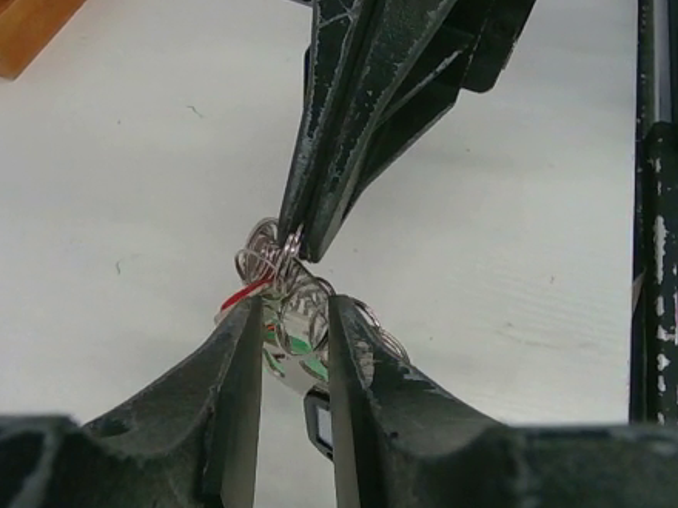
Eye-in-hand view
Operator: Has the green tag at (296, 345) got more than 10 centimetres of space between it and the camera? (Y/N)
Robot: Y
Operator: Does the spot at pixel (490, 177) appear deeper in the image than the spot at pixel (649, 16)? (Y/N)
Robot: N
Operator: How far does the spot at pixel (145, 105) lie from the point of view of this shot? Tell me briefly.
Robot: Close to 44.5 centimetres.
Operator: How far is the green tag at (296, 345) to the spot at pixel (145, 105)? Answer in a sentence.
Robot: The distance is about 33.7 centimetres.
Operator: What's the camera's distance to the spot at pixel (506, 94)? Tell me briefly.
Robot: Around 43.4 centimetres.
